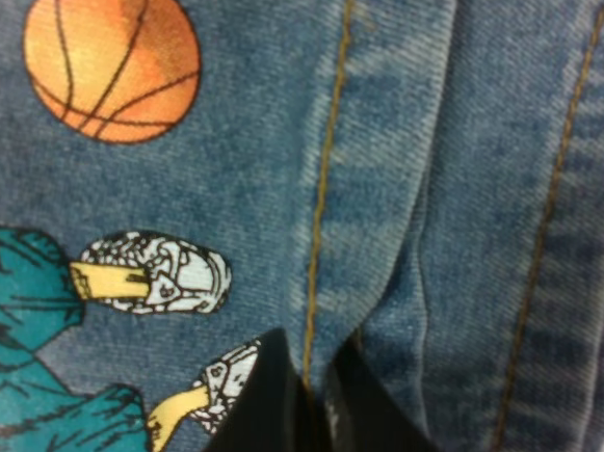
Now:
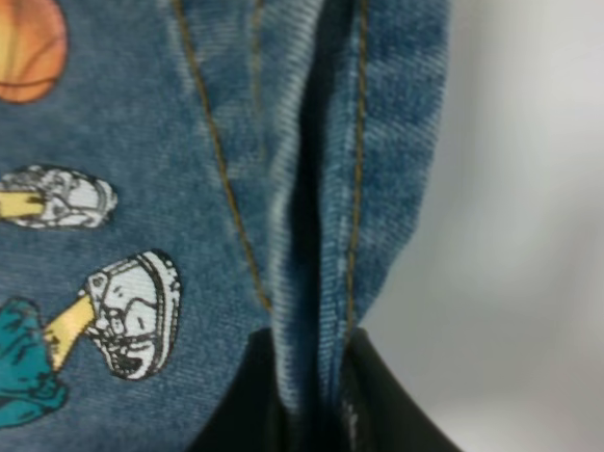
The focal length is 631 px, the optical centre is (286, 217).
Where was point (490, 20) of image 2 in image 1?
out of view
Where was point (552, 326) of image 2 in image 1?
out of view
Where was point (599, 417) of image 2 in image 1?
out of view
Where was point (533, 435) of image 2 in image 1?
out of view
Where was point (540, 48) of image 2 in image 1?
out of view
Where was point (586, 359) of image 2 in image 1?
out of view
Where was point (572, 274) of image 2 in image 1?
out of view
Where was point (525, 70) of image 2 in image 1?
out of view
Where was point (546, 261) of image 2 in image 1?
out of view
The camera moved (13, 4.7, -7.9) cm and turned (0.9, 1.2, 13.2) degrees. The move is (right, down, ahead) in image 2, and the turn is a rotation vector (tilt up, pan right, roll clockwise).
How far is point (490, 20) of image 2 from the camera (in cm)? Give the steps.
Same point in image 1: out of view, so can't triangulate
Depth by eye ≈ 24.0 cm
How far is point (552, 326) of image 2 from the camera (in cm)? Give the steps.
Same point in image 1: out of view, so can't triangulate
Depth by eye ≈ 27.4 cm
